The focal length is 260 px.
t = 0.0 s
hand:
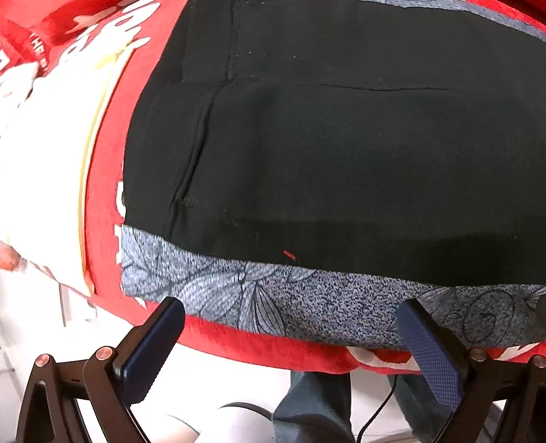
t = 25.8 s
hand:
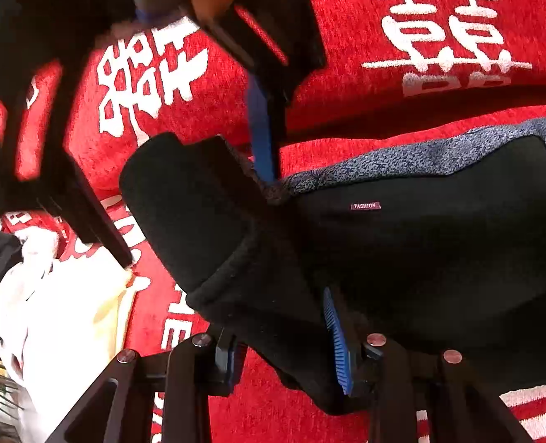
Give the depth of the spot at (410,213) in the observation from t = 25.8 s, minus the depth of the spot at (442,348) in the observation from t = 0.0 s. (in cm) 11 cm
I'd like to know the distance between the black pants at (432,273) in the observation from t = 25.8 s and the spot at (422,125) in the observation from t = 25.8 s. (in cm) ~18 cm
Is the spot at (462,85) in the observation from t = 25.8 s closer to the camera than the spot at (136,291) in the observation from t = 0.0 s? no
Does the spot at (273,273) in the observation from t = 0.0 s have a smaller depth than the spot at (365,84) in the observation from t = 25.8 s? yes
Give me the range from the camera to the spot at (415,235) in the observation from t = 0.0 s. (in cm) ~13 cm
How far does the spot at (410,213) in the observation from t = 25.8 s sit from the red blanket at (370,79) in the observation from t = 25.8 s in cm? ~15 cm
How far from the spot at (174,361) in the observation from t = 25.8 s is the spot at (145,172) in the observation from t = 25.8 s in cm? ~6 cm
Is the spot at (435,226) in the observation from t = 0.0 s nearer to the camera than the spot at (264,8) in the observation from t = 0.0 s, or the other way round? the spot at (435,226) in the observation from t = 0.0 s
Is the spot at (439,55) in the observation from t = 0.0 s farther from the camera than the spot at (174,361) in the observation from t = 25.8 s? yes
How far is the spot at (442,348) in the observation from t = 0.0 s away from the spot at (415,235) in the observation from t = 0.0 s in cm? ~8 cm
